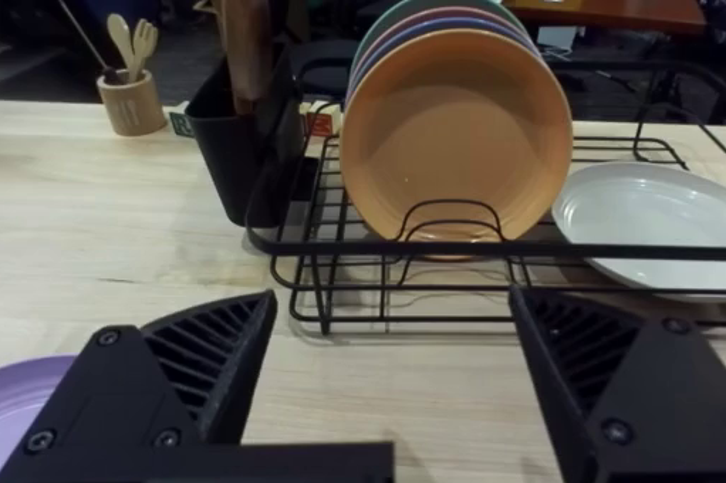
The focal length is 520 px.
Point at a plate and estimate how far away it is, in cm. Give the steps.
Location: (456, 129)
Edge pixels: (341, 133), (570, 133)
Span in the image = 570 - 341 = 229 px
Real span ≈ 17.3 cm
Depth = focal length × real span / span in the image = 520 × 17.3 / 229 = 39.3 cm
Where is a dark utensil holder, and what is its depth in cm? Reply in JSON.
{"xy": [252, 144], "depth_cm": 37.1}
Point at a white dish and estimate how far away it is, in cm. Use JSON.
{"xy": [627, 203], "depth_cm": 46.4}
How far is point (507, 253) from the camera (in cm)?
30.3
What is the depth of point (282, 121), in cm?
43.0
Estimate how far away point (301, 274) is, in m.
0.43
